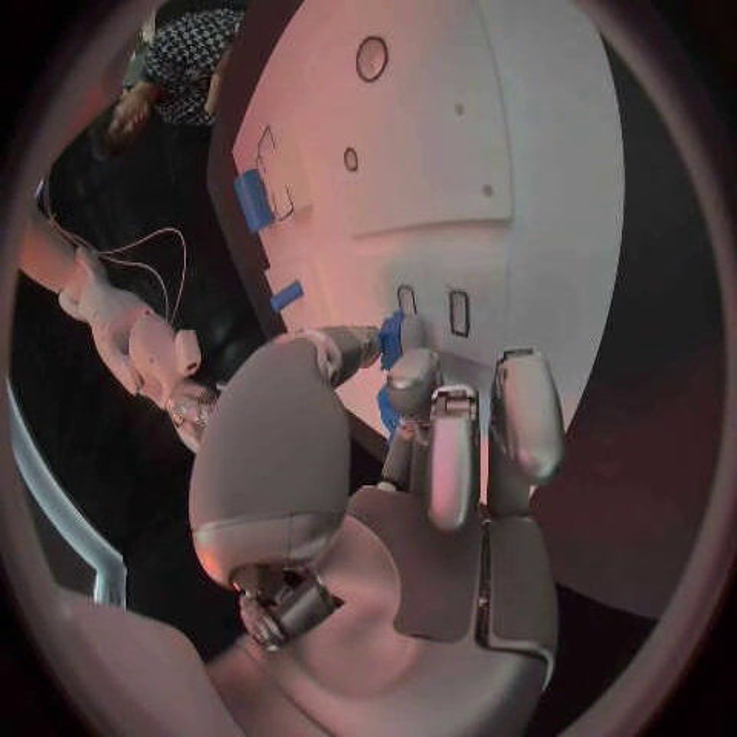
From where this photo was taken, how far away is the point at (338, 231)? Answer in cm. 15.1
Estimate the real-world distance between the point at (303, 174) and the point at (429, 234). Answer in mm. 117
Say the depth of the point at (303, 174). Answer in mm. 139
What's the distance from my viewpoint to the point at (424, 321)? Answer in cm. 13.4
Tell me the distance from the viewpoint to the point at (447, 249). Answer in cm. 10.2
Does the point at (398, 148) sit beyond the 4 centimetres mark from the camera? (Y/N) Y.
